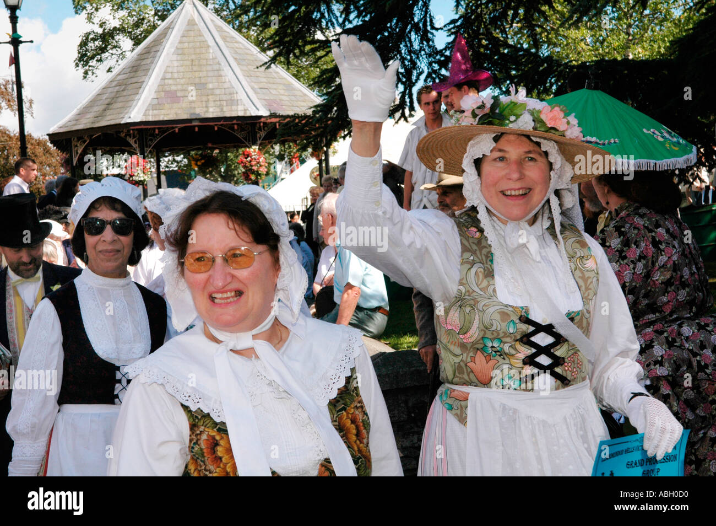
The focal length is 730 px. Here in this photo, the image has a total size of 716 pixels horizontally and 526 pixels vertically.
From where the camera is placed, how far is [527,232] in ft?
9.57

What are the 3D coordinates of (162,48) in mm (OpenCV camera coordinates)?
(-4374, -4806, 16328)

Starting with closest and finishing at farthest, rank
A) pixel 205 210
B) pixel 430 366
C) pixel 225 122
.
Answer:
1. pixel 205 210
2. pixel 430 366
3. pixel 225 122

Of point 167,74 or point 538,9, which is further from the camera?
point 167,74

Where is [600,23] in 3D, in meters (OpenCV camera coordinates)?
(2.44, -2.41, 7.33)

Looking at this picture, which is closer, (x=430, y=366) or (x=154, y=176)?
(x=430, y=366)

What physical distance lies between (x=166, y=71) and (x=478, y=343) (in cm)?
1445

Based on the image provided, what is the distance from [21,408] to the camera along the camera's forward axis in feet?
10.2

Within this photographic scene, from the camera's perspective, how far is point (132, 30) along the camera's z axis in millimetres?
34750

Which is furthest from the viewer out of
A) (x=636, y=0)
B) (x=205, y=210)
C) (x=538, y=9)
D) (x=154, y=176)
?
(x=154, y=176)

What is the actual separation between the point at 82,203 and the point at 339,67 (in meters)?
1.88

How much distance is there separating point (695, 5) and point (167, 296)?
20.3ft

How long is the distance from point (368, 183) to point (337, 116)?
557 cm

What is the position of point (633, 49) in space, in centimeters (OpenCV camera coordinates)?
(985, -764, 2609)

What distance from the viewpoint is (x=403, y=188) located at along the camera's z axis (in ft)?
25.9

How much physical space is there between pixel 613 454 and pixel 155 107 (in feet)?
44.8

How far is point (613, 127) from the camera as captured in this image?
4906 millimetres

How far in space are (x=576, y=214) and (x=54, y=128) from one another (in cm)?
1455

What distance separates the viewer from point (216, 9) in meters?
33.2

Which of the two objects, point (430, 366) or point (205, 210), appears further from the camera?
point (430, 366)

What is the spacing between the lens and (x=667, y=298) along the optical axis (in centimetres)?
392

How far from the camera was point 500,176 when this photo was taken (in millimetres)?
2887
